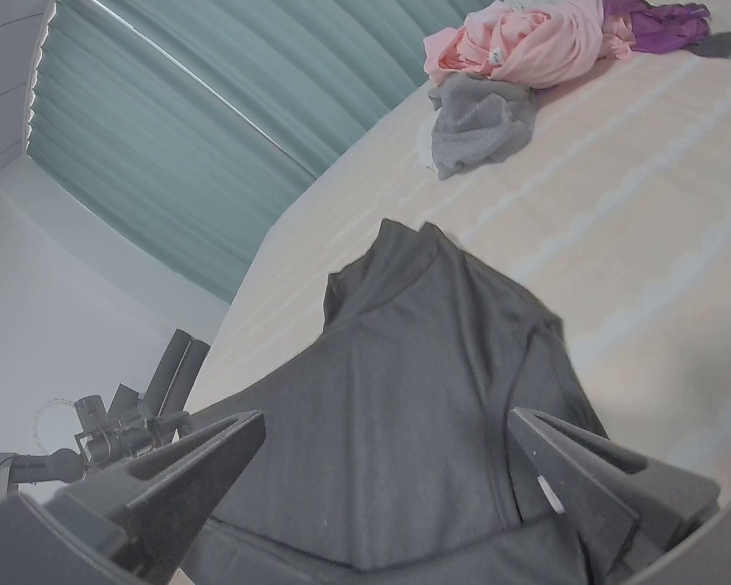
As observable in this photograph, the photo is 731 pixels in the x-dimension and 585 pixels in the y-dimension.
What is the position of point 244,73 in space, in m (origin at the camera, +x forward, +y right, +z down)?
(1.088, -0.665, -1.157)

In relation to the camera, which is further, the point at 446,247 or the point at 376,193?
the point at 376,193

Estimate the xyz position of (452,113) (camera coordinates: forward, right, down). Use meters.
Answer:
(0.275, 0.105, -0.219)

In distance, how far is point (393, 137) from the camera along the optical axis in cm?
65.5

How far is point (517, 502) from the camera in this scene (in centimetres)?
10.2

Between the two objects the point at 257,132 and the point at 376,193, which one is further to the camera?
the point at 257,132

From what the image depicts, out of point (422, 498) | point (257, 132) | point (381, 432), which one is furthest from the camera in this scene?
point (257, 132)

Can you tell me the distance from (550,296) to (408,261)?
14.7 centimetres

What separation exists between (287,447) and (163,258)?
257.8cm

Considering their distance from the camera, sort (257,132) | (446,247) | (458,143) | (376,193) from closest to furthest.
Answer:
(446,247), (458,143), (376,193), (257,132)

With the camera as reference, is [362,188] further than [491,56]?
Yes

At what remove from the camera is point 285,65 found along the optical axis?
1069 millimetres

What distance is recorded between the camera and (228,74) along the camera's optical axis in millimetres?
1085

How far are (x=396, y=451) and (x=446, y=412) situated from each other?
4.8 cm

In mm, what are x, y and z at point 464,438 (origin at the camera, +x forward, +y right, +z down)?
(144, 60, 90)

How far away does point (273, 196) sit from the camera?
165.2 cm

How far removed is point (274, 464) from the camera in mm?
264

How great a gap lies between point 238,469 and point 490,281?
0.193m

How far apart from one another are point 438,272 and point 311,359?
7.46 inches

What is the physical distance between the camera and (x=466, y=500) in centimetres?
12.1

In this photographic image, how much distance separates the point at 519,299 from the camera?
16.5 centimetres

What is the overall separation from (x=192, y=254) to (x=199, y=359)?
898mm

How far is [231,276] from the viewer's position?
2223 mm
